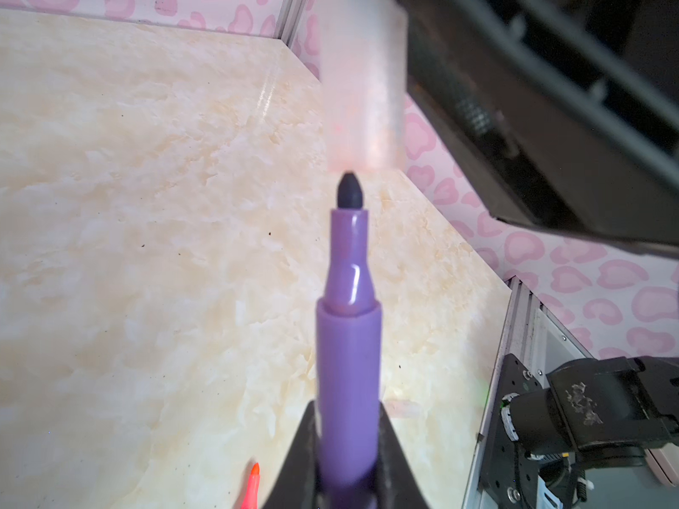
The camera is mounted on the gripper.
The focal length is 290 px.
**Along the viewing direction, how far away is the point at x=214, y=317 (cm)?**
26.4

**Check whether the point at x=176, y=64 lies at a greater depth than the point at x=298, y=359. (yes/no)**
yes

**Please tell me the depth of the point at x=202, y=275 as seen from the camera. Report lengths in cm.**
27.8

